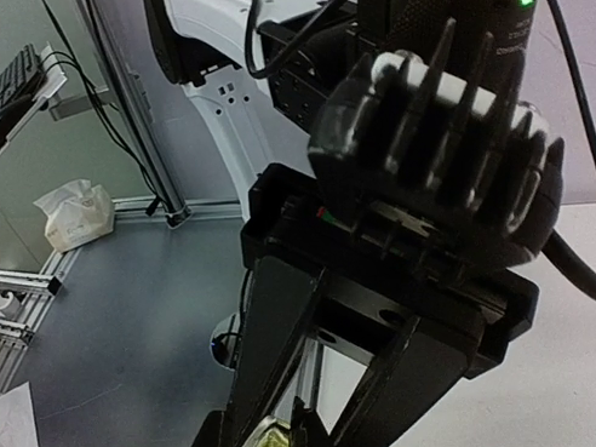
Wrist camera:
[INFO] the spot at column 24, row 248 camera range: 160.8 cm
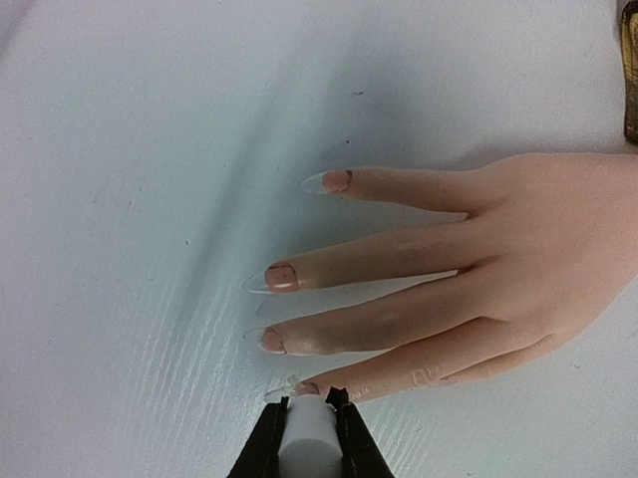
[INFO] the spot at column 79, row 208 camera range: 15.5 cm
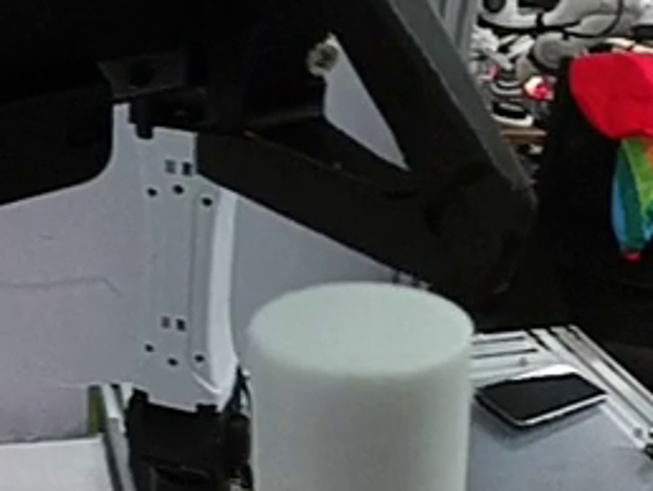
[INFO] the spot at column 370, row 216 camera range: 11.7 cm
